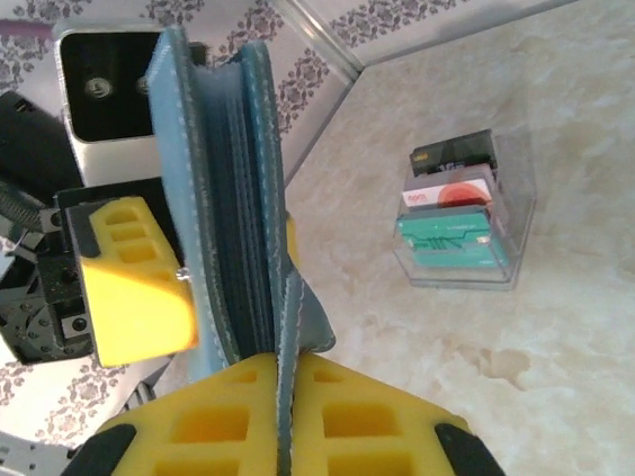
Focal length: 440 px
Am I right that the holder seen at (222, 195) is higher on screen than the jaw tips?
Yes.

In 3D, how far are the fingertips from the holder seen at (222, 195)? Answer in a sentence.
The distance separating the holder seen at (222, 195) from the fingertips is 41 mm.

